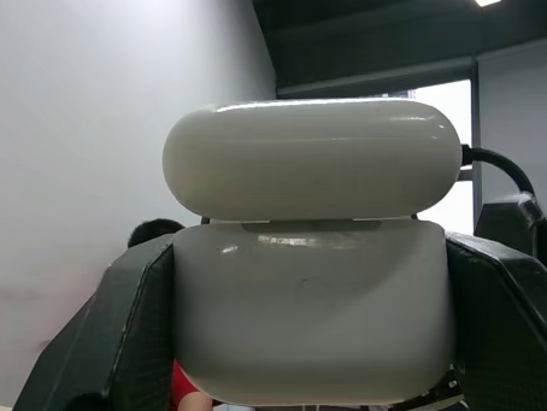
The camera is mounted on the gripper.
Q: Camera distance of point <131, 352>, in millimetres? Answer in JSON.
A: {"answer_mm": 66}
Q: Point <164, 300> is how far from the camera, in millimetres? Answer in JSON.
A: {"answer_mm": 86}
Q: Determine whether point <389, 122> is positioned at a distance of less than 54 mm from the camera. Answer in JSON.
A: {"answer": false}
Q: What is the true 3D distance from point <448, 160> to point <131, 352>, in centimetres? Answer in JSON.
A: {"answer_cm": 6}
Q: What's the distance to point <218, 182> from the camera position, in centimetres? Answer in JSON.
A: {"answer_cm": 8}
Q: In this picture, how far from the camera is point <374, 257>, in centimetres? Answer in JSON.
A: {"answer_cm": 9}
